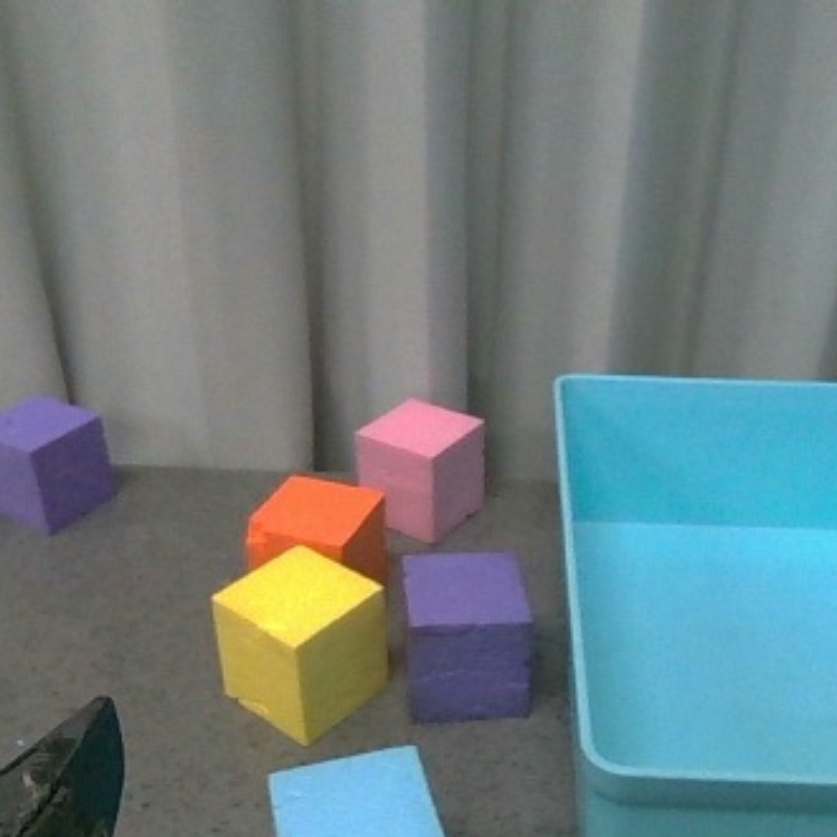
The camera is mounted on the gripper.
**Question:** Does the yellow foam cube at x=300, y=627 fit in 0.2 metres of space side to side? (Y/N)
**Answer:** Y

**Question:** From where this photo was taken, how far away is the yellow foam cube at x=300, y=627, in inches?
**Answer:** ~17.8 inches

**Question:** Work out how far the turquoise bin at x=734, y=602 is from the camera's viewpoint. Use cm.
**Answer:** ~56.9 centimetres

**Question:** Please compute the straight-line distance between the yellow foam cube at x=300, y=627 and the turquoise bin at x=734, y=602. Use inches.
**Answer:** ~10.1 inches

